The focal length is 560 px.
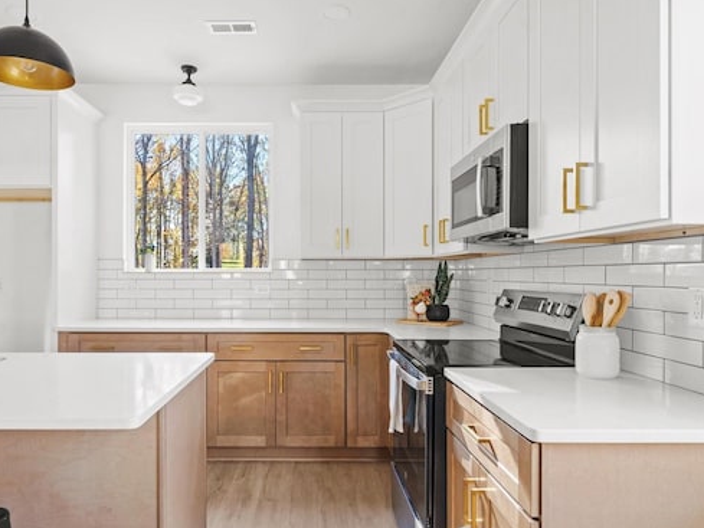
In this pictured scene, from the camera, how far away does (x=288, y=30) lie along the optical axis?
332 cm

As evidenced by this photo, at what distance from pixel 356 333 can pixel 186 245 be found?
5.21 ft

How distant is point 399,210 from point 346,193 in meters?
0.39

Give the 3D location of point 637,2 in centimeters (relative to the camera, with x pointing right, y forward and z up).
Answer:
(67, 141, 62)

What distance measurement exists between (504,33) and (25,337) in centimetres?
369

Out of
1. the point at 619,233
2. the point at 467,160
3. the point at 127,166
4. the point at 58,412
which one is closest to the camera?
the point at 58,412

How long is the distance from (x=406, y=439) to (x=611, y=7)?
5.75 ft

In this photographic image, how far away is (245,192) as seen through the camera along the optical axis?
4299mm

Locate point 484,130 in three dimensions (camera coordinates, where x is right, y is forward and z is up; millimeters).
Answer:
(579, 2544, 587)

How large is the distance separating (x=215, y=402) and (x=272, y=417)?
0.39 meters

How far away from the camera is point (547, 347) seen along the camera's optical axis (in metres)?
2.36

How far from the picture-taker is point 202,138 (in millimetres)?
4279

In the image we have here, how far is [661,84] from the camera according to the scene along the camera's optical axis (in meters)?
1.31

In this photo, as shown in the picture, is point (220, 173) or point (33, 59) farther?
point (220, 173)

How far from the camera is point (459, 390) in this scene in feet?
6.24

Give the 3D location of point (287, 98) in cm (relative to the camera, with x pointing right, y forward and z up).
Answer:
(-49, 423, 124)

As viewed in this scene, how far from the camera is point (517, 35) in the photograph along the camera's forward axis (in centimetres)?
218

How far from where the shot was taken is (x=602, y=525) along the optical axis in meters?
1.24

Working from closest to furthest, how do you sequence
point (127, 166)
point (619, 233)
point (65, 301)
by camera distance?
point (619, 233) < point (65, 301) < point (127, 166)

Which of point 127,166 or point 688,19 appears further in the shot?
point 127,166

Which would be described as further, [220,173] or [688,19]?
[220,173]

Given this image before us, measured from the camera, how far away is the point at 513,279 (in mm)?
3084

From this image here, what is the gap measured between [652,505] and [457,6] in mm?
2654
